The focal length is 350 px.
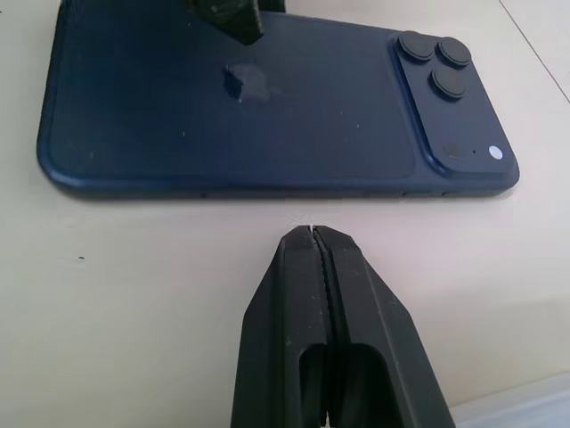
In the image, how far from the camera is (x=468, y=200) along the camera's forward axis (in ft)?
0.456

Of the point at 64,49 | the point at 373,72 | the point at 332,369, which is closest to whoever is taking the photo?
the point at 332,369

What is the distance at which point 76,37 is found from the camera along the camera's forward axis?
0.351 feet

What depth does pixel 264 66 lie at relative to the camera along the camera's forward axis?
0.404ft

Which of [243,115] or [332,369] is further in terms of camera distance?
[243,115]

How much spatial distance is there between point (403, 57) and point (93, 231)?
13.7 centimetres

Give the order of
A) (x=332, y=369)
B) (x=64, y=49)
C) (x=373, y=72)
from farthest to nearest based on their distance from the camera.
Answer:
(x=373, y=72) > (x=64, y=49) > (x=332, y=369)

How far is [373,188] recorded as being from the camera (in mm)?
120

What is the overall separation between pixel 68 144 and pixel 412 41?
0.459ft

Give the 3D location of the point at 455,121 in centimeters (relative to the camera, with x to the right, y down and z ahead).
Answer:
(7.1, -3.7, 14.1)

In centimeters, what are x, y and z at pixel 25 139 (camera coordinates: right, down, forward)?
(-7.4, -2.2, 10.1)

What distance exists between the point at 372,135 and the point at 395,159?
12 millimetres

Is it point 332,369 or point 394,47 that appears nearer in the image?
point 332,369

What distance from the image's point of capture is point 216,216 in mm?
101

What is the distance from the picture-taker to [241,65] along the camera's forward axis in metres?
0.120

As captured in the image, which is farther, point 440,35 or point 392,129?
point 440,35

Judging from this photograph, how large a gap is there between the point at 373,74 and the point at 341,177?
5.4 cm

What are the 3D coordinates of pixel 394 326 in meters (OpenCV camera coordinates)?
(0.020, 0.020, 0.061)

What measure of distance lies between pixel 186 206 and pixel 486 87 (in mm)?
157

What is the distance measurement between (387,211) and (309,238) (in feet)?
0.183

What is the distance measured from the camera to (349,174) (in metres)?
0.118

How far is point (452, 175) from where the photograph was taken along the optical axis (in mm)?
130

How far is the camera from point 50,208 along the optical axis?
0.315 ft
